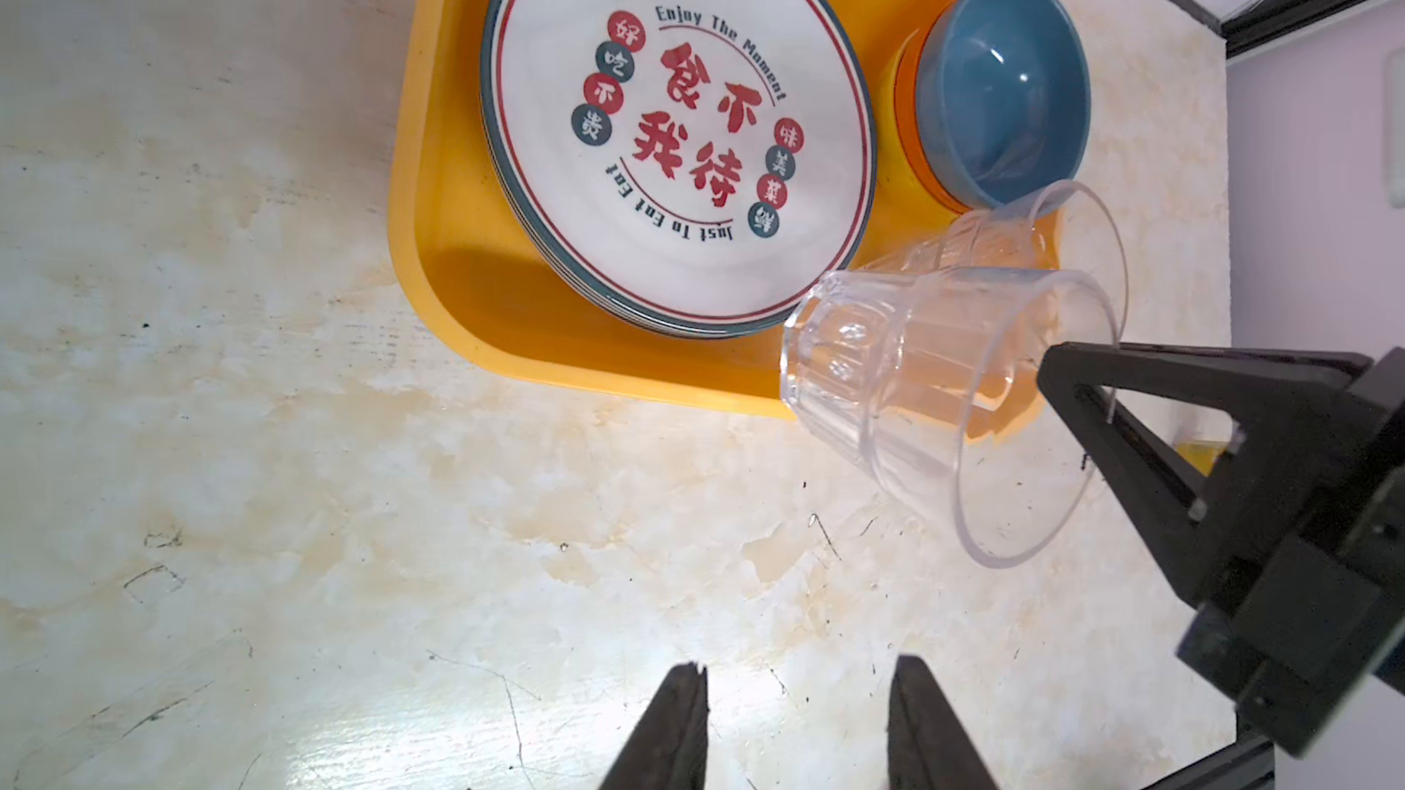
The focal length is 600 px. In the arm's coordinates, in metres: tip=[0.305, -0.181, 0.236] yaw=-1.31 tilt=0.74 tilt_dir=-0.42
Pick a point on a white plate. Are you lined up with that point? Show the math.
White plate: pixel (673, 89)
Where the gripper would land, going straight down: (548, 512)
Error right in the picture: about 0.048 m
Error up in the picture: about 0.195 m
Picture right, in the arm's axes = (cos(yaw), sin(yaw)) = (cos(-1.31), sin(-1.31)) = (0.258, -0.966)
Picture up, in the arm's axes = (-sin(yaw), cos(yaw)) = (0.966, 0.258)
Move = error right * picture right + error up * picture up = 0.048 * (0.258, -0.966) + 0.195 * (0.966, 0.258) = (0.201, 0.004) m
Goal = tip + move = (0.305, -0.181) + (0.201, 0.004) = (0.506, -0.177) m
Distance to move = sqrt(0.201^2 + 0.004^2) = 0.201 m
Lined up (within 0.02 m)? 0.201 >= 0.02, so no
